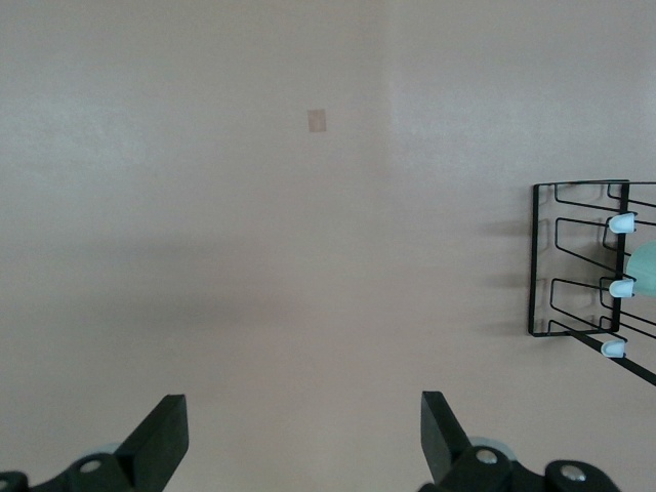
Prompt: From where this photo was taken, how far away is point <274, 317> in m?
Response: About 0.585 meters.

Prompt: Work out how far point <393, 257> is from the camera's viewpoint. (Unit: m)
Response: About 0.573 meters.

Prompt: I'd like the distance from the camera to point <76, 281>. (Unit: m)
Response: About 0.572 meters.

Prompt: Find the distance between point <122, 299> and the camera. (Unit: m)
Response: About 0.578 meters.

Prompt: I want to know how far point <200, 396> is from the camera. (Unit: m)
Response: About 0.606 meters.

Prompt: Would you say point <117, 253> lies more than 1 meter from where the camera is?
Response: No.

